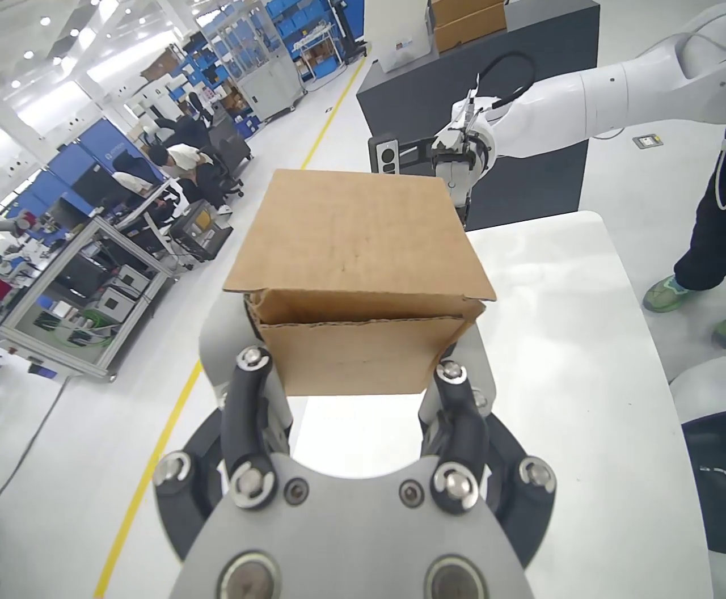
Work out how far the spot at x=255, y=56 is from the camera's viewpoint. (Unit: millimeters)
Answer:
about 4759 millimeters
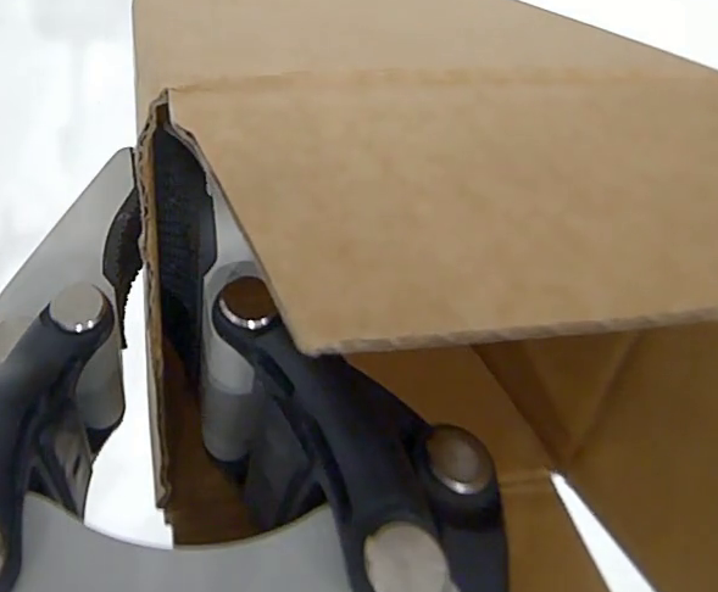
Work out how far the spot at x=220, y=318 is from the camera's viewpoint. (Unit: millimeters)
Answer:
about 86 millimeters
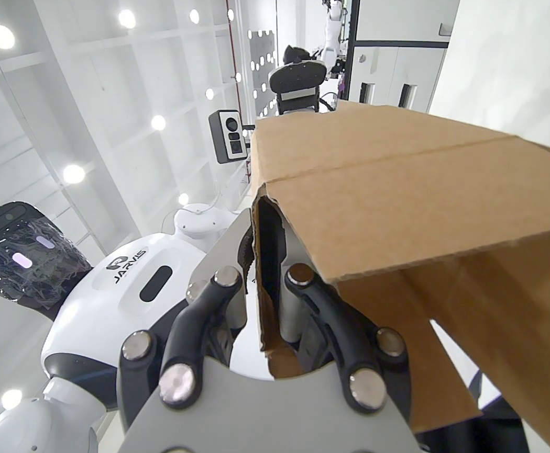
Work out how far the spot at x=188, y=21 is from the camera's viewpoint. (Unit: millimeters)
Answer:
about 4572 millimeters
